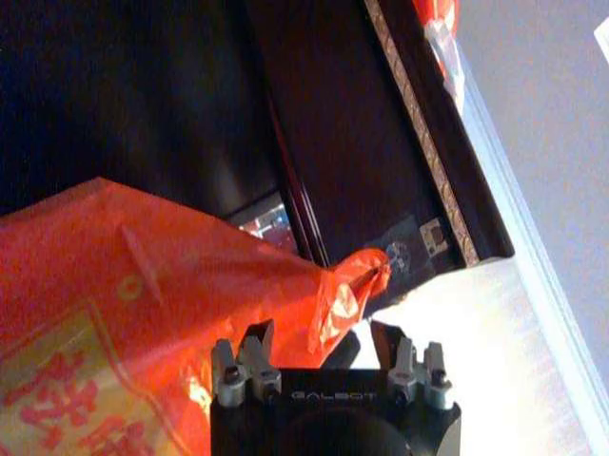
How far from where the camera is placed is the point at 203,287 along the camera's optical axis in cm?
25.1

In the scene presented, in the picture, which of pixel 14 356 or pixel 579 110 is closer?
pixel 14 356

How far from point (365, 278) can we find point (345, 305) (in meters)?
0.029

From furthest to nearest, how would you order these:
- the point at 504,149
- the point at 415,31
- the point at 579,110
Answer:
the point at 504,149, the point at 579,110, the point at 415,31

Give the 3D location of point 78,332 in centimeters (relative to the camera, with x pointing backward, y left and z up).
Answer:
(-21.5, 16.2, -5.5)

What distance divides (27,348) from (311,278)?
0.672ft

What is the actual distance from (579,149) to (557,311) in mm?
942

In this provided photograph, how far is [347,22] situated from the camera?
36.1 cm

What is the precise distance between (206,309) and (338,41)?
0.267 metres

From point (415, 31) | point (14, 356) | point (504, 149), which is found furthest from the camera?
point (504, 149)

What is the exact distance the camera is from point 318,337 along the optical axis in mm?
259

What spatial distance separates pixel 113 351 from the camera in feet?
0.700

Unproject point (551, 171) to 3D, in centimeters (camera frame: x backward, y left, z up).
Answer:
(-211.8, -168.4, 30.2)

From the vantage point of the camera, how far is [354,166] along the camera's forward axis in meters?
0.339

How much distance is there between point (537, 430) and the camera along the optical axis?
2.387 meters

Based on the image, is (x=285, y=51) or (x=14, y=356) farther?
(x=285, y=51)

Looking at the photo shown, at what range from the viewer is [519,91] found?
2.147 meters

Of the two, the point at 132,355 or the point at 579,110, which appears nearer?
the point at 132,355

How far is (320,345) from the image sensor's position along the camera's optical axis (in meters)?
0.258

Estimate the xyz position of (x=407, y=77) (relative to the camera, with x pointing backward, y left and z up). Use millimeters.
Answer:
(-338, -109, 126)

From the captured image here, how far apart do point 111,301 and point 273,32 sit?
0.274 metres

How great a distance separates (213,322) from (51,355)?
0.346 feet

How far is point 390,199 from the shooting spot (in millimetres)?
333
